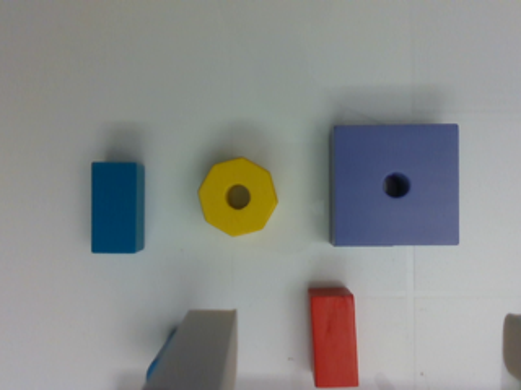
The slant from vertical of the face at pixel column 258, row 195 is 88 degrees.
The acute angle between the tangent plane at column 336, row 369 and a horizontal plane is 1 degree.
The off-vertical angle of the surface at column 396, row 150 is 88 degrees.
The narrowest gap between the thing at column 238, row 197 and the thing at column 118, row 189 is 4.1 cm.
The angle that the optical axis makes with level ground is 89 degrees.
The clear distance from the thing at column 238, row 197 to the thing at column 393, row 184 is 3.7 cm.
